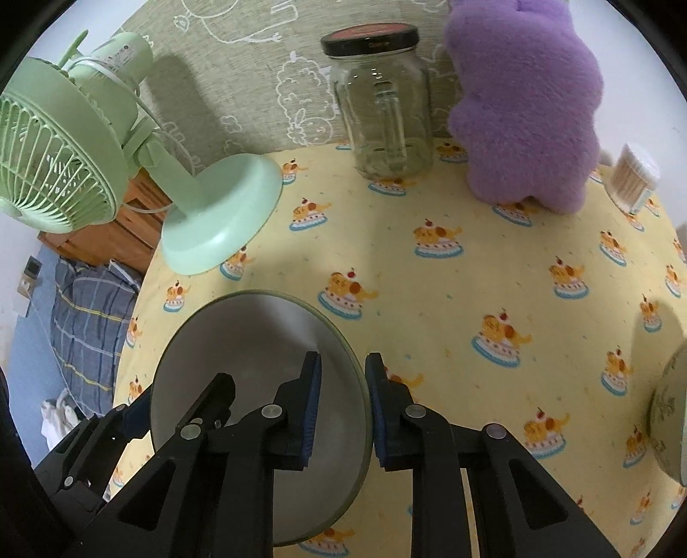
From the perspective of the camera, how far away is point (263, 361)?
0.14 metres

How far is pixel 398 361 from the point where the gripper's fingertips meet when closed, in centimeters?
5.0

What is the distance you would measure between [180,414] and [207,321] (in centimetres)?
6.0

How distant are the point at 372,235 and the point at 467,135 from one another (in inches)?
4.46

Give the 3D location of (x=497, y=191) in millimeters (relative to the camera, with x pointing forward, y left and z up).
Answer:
(176, -127, 84)

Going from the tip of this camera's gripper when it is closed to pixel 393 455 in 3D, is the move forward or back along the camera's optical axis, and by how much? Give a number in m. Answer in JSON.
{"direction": "back", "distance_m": 0.065}

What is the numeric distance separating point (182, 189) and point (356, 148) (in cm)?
18.3

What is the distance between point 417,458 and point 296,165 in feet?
0.95

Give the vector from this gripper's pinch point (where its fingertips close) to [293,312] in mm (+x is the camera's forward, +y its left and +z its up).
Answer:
(-6, 24, 28)

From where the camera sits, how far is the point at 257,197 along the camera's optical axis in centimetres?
24.4

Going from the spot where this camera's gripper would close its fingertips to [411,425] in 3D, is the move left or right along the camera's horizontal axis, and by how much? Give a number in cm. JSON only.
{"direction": "right", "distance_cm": 2.0}

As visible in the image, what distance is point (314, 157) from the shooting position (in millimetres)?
268

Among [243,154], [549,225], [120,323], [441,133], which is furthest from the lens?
[120,323]

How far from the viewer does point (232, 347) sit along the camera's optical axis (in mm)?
143

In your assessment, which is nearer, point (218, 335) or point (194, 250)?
point (218, 335)

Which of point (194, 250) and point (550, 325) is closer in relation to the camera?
point (550, 325)

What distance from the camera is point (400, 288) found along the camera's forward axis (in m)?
0.18

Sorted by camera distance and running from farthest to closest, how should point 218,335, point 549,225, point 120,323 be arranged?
point 120,323 > point 549,225 > point 218,335

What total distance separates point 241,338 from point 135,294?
77.6 centimetres

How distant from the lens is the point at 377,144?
0.18 meters

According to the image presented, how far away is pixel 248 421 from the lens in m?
0.07

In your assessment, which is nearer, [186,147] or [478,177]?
[478,177]

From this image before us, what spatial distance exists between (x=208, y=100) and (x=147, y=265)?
61.8cm

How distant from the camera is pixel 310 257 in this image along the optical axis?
0.21m

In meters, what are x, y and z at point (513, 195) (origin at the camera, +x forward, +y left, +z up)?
(0.172, -0.141, 0.081)

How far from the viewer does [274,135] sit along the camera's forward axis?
0.928 feet

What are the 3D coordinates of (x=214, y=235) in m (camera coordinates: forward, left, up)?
(0.235, 0.124, 0.057)
